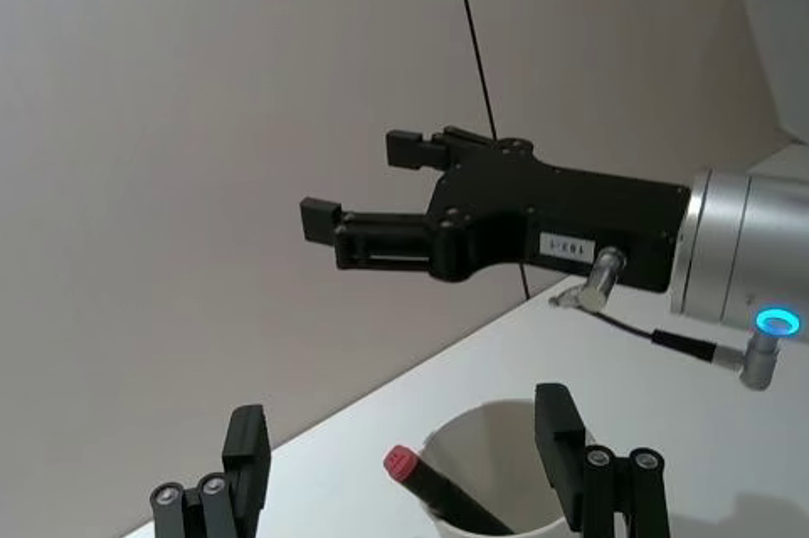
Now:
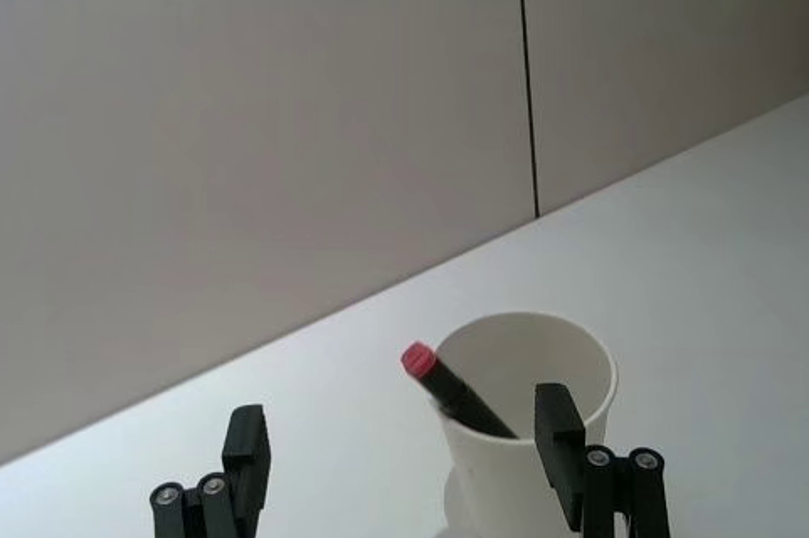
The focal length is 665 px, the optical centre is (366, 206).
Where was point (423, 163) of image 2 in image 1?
hidden
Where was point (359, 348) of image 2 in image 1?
[343, 459]
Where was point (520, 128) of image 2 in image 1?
hidden
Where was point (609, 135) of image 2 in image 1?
hidden
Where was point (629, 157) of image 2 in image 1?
hidden
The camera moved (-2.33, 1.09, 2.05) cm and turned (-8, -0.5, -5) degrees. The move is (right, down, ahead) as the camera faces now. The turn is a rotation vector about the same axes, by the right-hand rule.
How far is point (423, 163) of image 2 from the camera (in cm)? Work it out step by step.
Same point in image 1: hidden, so can't triangulate
Depth ≈ 60.9 cm
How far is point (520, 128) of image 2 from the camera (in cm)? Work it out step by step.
Same point in image 1: hidden, so can't triangulate
Depth ≈ 65.0 cm
